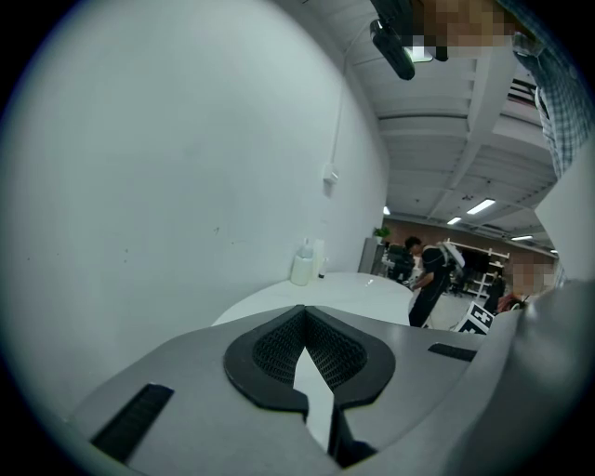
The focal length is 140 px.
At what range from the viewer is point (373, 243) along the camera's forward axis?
1492 mm

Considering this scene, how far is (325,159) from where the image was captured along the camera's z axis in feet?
2.279

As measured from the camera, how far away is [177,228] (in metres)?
0.294

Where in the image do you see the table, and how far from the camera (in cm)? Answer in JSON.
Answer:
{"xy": [344, 284], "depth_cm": 74.3}

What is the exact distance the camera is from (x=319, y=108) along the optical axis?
57.0 cm

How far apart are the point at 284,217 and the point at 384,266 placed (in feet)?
15.102

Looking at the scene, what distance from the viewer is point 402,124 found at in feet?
3.951

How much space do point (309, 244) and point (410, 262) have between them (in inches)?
138.21

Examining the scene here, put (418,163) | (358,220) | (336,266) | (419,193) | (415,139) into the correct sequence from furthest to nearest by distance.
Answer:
(419,193) > (418,163) > (415,139) > (358,220) > (336,266)

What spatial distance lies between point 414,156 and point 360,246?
6.662ft

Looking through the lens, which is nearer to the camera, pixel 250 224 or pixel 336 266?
pixel 250 224

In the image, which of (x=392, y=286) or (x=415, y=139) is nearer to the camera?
(x=392, y=286)

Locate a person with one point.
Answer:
(429, 280)

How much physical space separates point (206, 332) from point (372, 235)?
6.625 ft

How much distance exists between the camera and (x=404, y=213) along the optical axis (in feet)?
16.316

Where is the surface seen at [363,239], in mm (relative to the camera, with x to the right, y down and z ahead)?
(721, 13, 1510)

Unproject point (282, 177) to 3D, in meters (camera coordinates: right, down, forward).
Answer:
(-0.070, -0.238, 0.517)

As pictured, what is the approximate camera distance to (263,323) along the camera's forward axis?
0.269 ft

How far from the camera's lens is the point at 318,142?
2.050 feet
